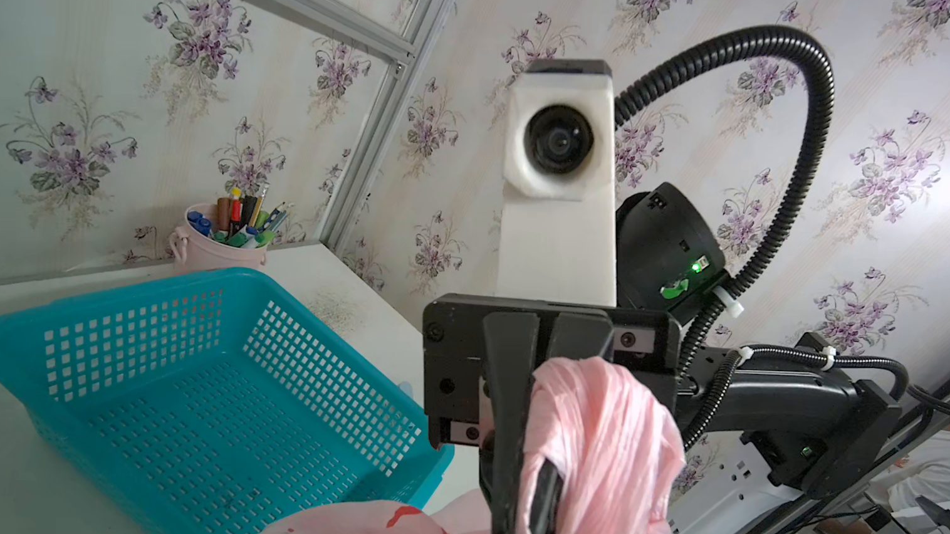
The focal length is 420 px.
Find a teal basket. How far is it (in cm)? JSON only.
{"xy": [192, 388], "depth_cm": 49.1}
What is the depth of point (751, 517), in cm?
44.7
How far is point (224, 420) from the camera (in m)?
0.48
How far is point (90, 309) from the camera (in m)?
0.39
